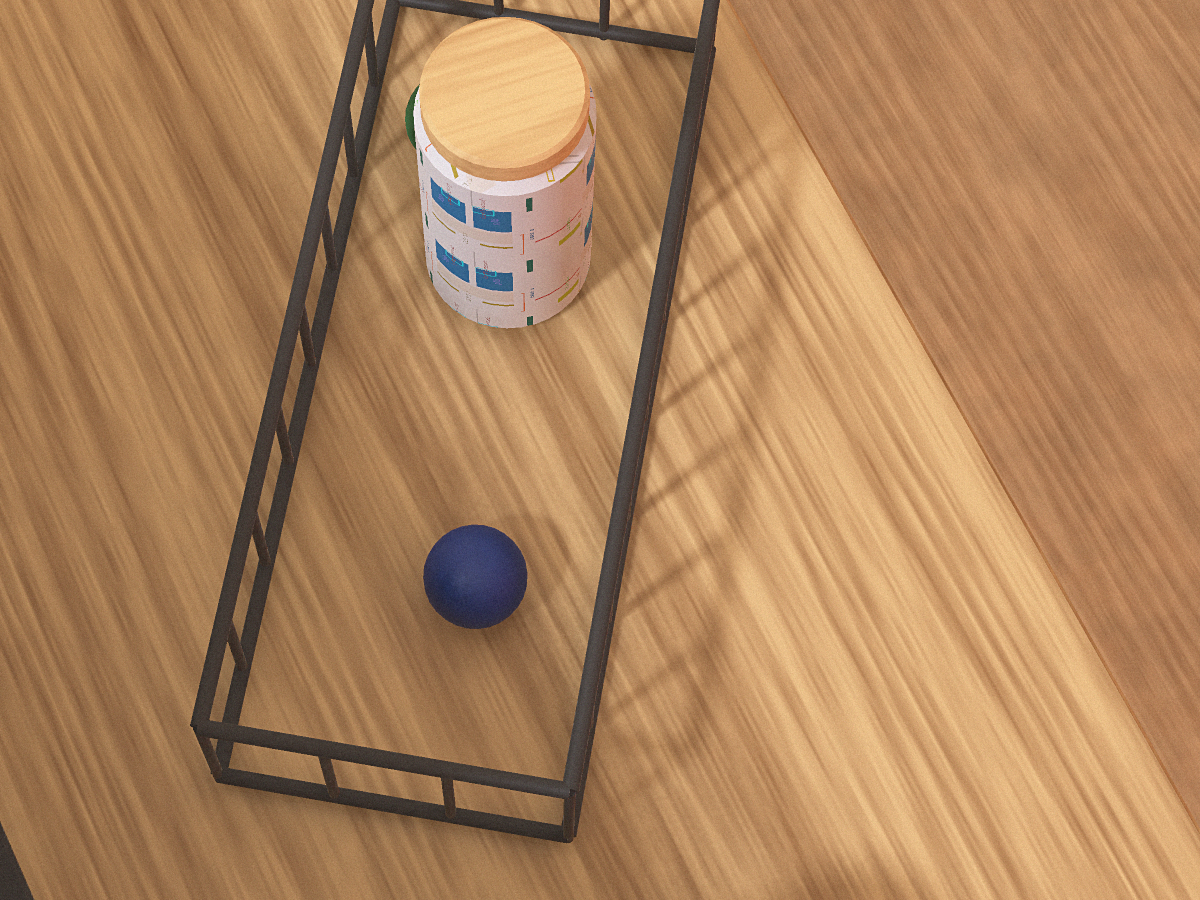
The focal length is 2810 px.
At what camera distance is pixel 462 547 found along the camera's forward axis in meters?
1.137

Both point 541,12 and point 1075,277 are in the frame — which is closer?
point 541,12

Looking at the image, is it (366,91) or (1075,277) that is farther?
(1075,277)

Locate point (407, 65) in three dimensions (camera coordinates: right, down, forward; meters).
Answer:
(-0.086, -0.173, 1.263)

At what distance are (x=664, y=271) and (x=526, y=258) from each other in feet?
0.186

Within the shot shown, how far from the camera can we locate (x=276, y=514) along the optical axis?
1.176m

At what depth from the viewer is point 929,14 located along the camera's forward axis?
2.240m

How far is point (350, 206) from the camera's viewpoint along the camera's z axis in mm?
1229

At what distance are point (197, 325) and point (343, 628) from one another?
0.152 metres

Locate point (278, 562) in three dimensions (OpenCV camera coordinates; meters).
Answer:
(-0.135, 0.047, 1.177)

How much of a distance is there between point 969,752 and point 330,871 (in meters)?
0.265

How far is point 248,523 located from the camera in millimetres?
1100

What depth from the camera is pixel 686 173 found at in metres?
1.159

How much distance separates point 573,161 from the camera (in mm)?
1097

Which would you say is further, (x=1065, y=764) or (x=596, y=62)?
(x=596, y=62)

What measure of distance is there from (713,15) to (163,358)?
0.277 metres

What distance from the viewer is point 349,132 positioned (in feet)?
3.920

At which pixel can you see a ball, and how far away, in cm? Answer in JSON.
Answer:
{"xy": [475, 576], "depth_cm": 113.3}
